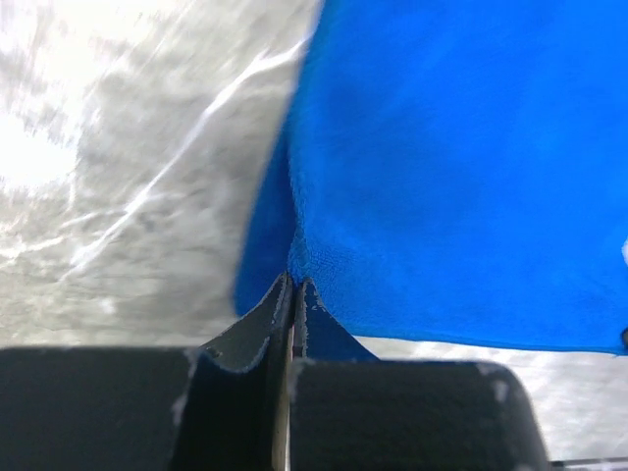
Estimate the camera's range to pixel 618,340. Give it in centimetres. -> 26.6
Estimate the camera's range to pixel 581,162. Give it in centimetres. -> 19.6
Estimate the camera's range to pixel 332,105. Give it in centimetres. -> 15.9
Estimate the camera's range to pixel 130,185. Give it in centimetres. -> 14.8
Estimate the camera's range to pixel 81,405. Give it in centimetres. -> 3.1
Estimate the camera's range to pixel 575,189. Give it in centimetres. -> 20.1
